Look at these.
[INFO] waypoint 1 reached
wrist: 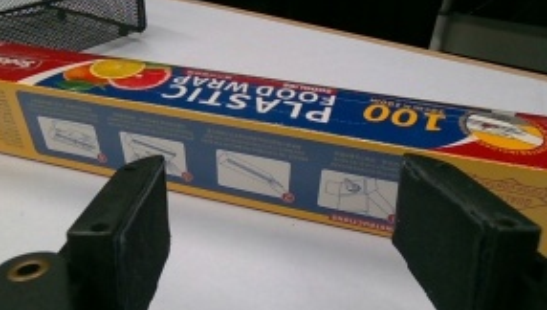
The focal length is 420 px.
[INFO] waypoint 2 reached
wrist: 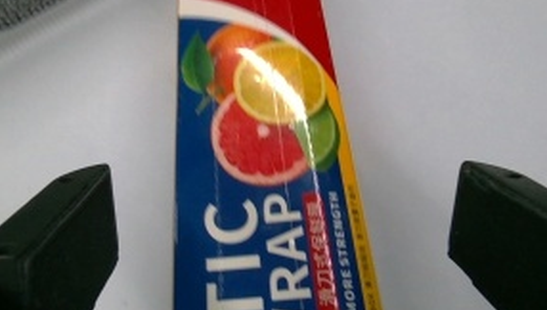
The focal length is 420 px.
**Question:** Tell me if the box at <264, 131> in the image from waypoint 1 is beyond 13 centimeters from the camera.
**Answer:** Yes.

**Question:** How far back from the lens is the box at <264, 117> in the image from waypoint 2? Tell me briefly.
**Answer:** 12.6 centimeters.

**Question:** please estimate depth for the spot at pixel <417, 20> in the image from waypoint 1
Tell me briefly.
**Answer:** Around 165.0 centimeters.

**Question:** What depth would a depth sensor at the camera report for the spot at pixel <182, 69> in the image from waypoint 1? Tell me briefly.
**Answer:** 23.2 centimeters or so.

